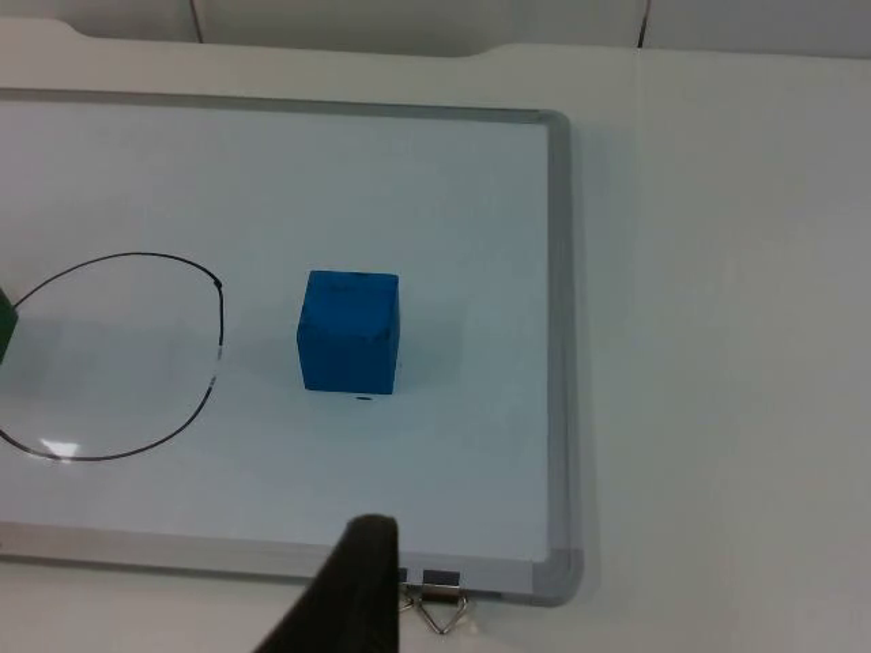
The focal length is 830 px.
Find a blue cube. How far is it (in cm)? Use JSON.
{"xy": [350, 331], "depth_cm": 43.1}
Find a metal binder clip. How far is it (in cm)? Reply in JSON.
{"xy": [436, 599], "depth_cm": 39.4}
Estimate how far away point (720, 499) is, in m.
0.427
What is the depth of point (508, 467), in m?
0.435
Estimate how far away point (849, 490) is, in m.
0.429
